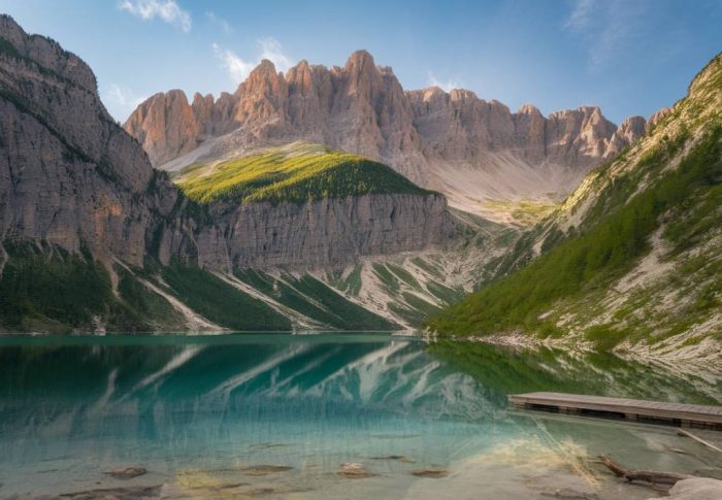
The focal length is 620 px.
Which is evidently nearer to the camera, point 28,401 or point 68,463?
point 68,463

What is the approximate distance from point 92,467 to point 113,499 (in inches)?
237

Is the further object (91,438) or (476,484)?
(91,438)

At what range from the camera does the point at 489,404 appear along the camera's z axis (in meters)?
52.9

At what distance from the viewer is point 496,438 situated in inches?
1527

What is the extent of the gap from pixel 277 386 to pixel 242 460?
35640 mm

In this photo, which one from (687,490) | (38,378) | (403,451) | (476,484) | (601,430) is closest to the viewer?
(687,490)

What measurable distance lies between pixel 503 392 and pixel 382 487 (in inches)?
1441

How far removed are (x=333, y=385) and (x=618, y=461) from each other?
40.8 m

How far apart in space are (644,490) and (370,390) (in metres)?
40.7

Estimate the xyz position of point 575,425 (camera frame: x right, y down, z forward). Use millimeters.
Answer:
(15133, 12398, 44031)

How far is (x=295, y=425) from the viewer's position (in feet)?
140

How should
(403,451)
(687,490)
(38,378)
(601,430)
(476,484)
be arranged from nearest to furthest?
1. (687,490)
2. (476,484)
3. (403,451)
4. (601,430)
5. (38,378)

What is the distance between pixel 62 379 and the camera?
64750mm

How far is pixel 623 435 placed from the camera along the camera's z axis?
40.2 m

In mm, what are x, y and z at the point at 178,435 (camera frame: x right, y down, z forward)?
(-10981, 11199, 37562)

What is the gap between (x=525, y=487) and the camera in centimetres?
2689

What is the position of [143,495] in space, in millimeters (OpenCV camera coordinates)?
(-8602, 9726, 24672)

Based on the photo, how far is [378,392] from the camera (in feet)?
207

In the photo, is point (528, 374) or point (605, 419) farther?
point (528, 374)

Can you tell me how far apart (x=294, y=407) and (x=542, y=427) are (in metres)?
19.6

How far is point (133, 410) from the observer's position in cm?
4631

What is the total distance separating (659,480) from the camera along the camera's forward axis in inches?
1070
